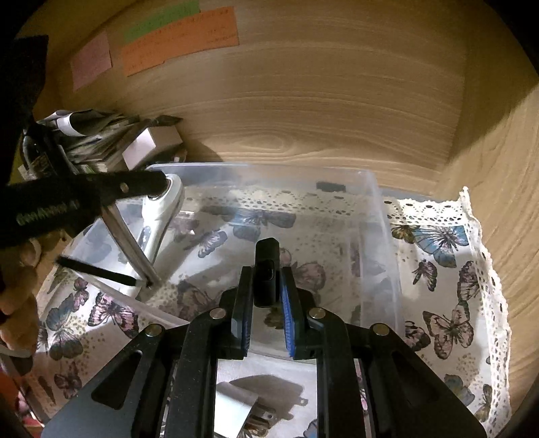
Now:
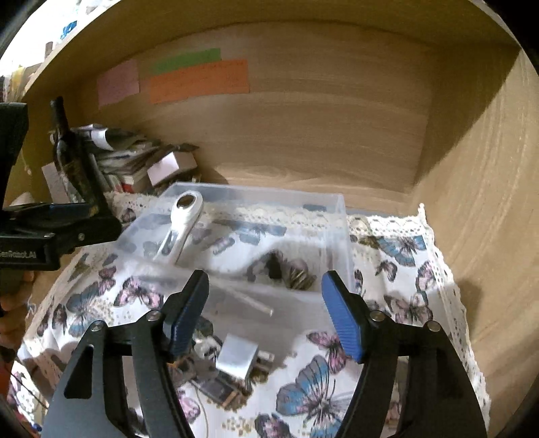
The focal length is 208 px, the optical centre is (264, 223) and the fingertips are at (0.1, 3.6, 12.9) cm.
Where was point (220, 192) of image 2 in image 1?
[210, 172]
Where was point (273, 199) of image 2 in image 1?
[276, 178]
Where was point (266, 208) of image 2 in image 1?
[268, 189]
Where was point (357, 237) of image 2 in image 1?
[388, 227]
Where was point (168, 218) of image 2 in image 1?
[140, 212]
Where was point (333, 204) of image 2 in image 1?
[355, 181]
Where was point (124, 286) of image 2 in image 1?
[96, 301]
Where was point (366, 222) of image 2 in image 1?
[397, 207]
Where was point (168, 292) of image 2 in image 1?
[141, 313]
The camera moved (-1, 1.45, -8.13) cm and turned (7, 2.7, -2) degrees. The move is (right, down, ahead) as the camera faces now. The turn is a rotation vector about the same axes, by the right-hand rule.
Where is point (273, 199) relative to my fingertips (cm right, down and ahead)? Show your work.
Match in image 1: (276, 178)
Lens distortion: small
Without the rotation = (276, 178) rotated by (-7, -2.7, 2) degrees = (267, 204)
Disparity in x = 267 - 273 = -6 px, too small to triangulate
Depth by eye: about 30.4 cm
Right of the camera = (x - centre x) * depth / focal length = (273 - 264) * 30.4 / 208 = 1.3 cm
Down from the camera = (y - centre y) * depth / focal length = (199 - 223) * 30.4 / 208 = -3.5 cm
From the fingertips = (right, down, depth) - fingertips = (1.3, -3.5, 30.4) - (0.1, 3.6, 12.9) = (1.2, -7.1, 17.5) cm
Would closing now pinch that exact spot? no
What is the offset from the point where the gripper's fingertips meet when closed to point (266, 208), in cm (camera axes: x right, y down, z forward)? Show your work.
Match in image 1: (268, 189)
Lens distortion: small
Without the rotation = (268, 189) rotated by (-7, -2.7, 2) degrees = (259, 215)
Disparity in x = 259 - 266 = -7 px, too small to triangulate
Depth by eye: about 34.0 cm
Right of the camera: about 0.5 cm
Down from the camera: about -2.5 cm
From the fingertips = (right, down, depth) - fingertips = (0.5, -2.5, 34.0) - (0.1, 3.6, 12.9) = (0.4, -6.1, 21.1) cm
Would closing now pinch that exact spot? no
